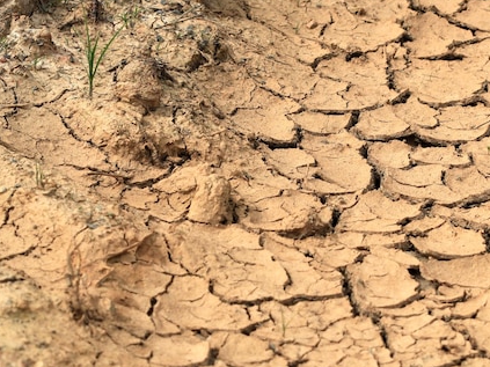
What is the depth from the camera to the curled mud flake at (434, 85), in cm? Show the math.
Opposite edges: (393, 81), (485, 82)
Real size parallel to the image plane: about 38.5 cm
Size in pixels = sqrt((485 - 393)^2 + (82 - 81)^2) = 92 px
Focal length: about 1100 px
Depth = focal length * real size / size in pixels = 1100 * 38.5 / 92 = 460.3 cm
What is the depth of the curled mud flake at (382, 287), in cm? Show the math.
Opposite edges: (347, 283), (418, 283)
Real size parallel to the image plane: about 22.7 cm
Size in pixels = 418 - 347 = 71 px
Depth = focal length * real size / size in pixels = 1100 * 22.7 / 71 = 351.7 cm
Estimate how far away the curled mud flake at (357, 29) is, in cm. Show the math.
Opposite edges: (327, 24), (395, 40)
Real size parallel to the image plane: about 31.2 cm
Size in pixels = sqrt((395 - 327)^2 + (40 - 24)^2) = 70 px
Depth = focal length * real size / size in pixels = 1100 * 31.2 / 70 = 490.3 cm
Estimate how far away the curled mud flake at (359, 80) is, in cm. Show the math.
Opposite edges: (321, 75), (385, 58)
Real size parallel to the image plane: about 27.5 cm
Size in pixels = sqrt((385 - 321)^2 + (75 - 58)^2) = 66 px
Depth = focal length * real size / size in pixels = 1100 * 27.5 / 66 = 458.3 cm
